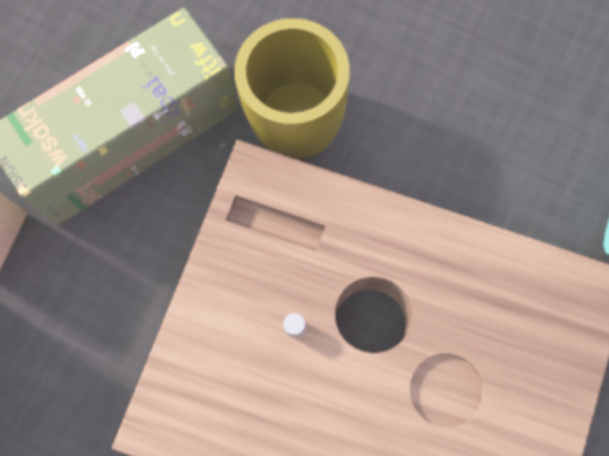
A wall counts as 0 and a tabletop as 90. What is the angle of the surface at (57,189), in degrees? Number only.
0

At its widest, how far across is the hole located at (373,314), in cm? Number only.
3

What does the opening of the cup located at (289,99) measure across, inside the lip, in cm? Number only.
4

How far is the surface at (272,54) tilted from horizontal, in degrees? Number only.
88

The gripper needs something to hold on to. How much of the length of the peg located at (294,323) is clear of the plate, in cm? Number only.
1

